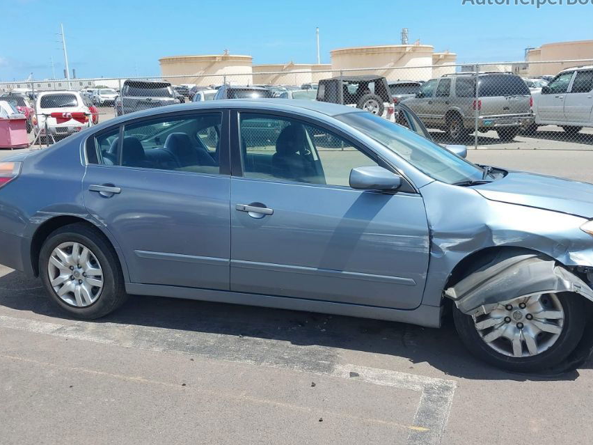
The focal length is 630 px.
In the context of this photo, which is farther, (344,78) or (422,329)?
(344,78)

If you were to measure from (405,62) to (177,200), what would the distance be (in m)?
45.5

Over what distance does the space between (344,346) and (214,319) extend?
3.64ft

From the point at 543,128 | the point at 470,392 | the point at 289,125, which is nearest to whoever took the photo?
the point at 470,392

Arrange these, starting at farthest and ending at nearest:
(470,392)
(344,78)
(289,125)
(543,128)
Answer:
(543,128)
(344,78)
(289,125)
(470,392)

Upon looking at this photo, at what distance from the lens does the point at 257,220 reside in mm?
4167

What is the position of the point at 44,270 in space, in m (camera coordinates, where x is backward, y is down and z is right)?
(-4.83, 0.37, -1.93)

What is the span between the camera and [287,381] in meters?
3.80

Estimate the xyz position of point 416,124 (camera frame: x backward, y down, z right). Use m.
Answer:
(-9.14, -1.44, 1.76)

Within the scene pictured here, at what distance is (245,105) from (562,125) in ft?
47.5

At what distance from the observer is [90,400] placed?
360 centimetres

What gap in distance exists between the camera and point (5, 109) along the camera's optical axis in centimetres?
2209

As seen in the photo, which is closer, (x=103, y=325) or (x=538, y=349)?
(x=538, y=349)

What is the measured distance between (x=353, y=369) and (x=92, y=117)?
16.4m

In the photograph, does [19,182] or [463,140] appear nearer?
[19,182]

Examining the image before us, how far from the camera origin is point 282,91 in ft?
75.9

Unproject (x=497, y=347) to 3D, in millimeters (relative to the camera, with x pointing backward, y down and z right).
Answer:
(-3829, 772, 1242)

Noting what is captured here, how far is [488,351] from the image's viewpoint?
12.6 feet

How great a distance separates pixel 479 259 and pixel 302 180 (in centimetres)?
126

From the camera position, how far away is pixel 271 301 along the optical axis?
14.2ft

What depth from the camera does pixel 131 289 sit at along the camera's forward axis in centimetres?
465

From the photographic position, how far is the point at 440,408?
3.45 m

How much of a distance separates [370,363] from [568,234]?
1450 mm
